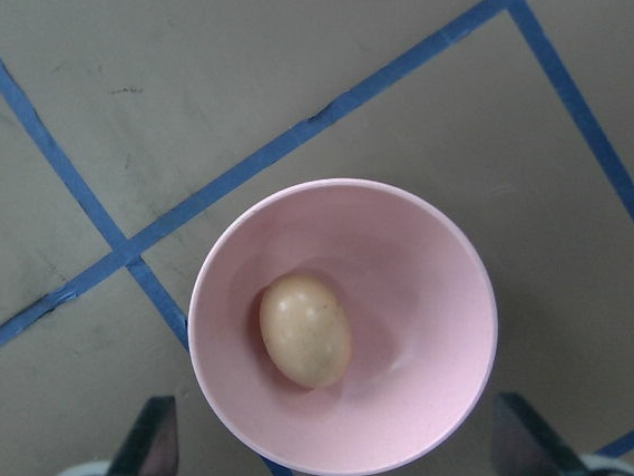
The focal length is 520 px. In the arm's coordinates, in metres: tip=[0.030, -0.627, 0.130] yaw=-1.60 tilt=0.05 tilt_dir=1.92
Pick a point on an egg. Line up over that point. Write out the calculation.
Egg: at (306, 330)
Where the gripper would land: (324, 319)
Offset right in the image ≈ -0.009 m
Offset up in the image ≈ -0.005 m
Image right, in the arm's axes = (cos(yaw), sin(yaw)) = (cos(-1.60), sin(-1.60)) = (-0.029, -1.000)
Image up, in the arm's axes = (-sin(yaw), cos(yaw)) = (1.000, -0.029)
Move = offset right × image right + offset up × image up = -0.009 × (-0.029, -1.000) + (-0.005) × (1.000, -0.029) = (-0.005, 0.009) m
New position = tip + move = (0.030, -0.627) + (-0.005, 0.009) = (0.025, -0.618) m
Length of the move = √((-0.005)² + 0.009²) = 0.010 m
Already lined up (within 0.02 m)? 0.010 < 0.02, so yes
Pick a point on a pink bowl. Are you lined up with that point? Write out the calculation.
Pink bowl: at (455, 288)
Where the gripper would land: (324, 319)
Offset right in the image ≈ 0.060 m
Offset up in the image ≈ 0.017 m
Image right, in the arm's axes = (cos(yaw), sin(yaw)) = (cos(-1.60), sin(-1.60)) = (-0.029, -1.000)
Image up, in the arm's axes = (-sin(yaw), cos(yaw)) = (1.000, -0.029)
Move = offset right × image right + offset up × image up = 0.060 × (-0.029, -1.000) + 0.017 × (1.000, -0.029) = (0.015, -0.060) m
New position = tip + move = (0.030, -0.627) + (0.015, -0.060) = (0.045, -0.687) m
Length of the move = √(0.015² + (-0.060)²) = 0.062 m
Lined up (within 0.02 m)? 0.062 ≥ 0.02, so no
